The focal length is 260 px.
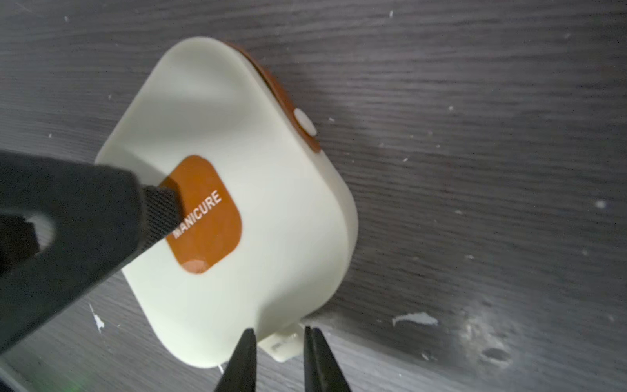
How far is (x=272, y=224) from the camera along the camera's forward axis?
3.56 inches

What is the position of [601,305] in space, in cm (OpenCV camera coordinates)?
(8.9, 3.1, 9.1)

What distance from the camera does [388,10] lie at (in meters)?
0.095

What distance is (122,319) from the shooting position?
0.168 metres

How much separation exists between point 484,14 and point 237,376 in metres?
0.125

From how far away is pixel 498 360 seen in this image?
102mm

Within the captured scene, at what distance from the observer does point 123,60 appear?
5.33 inches

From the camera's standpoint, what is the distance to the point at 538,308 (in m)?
0.096

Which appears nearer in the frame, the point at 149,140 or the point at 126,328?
the point at 149,140

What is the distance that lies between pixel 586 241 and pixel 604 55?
0.051 metres

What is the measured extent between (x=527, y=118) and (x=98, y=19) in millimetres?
209

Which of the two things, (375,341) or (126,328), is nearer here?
(375,341)

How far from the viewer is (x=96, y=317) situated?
0.178 meters

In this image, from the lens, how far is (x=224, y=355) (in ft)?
0.343

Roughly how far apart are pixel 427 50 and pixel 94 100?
0.179 m

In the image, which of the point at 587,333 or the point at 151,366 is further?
the point at 151,366

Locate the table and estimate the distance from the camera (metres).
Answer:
[495,74], 0.089 metres

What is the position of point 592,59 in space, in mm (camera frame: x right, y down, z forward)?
(80, -37, 82)
